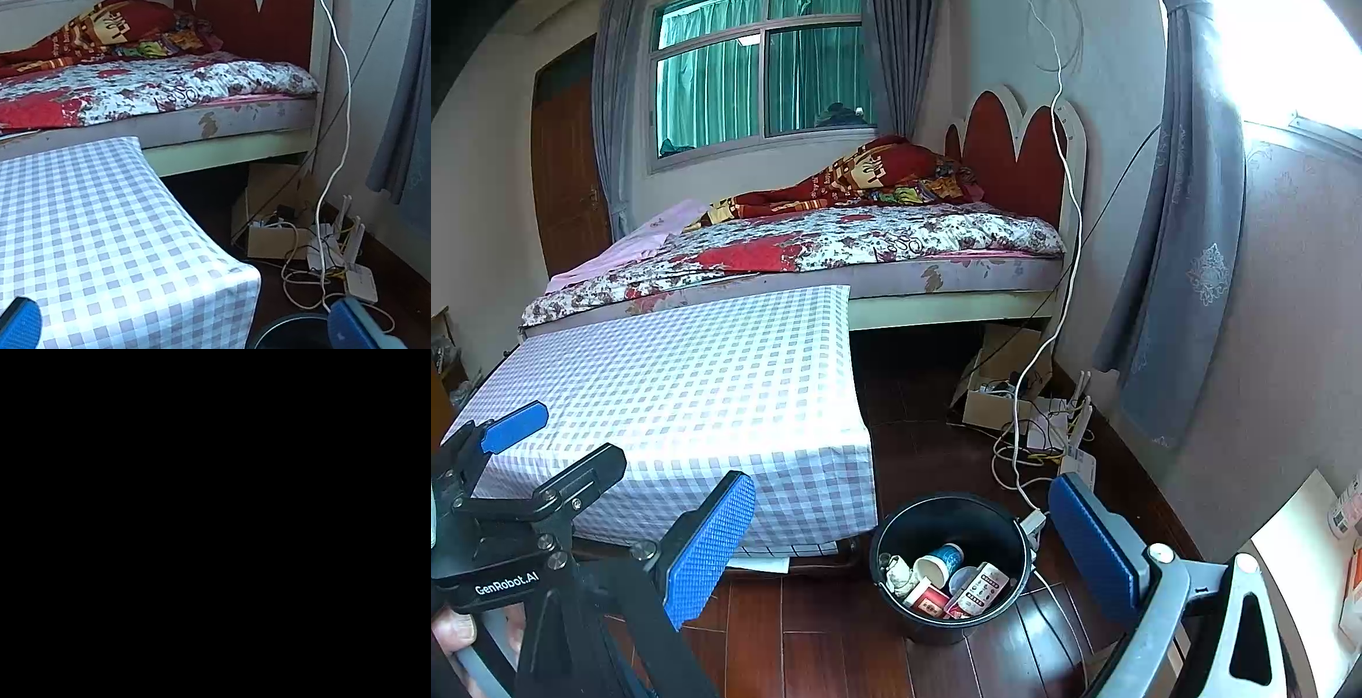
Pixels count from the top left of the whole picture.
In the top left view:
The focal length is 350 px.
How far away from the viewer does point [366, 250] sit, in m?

The camera is 1.098 meters from point [366, 250].

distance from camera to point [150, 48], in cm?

About 155.4 centimeters.

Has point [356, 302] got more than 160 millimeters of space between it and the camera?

no

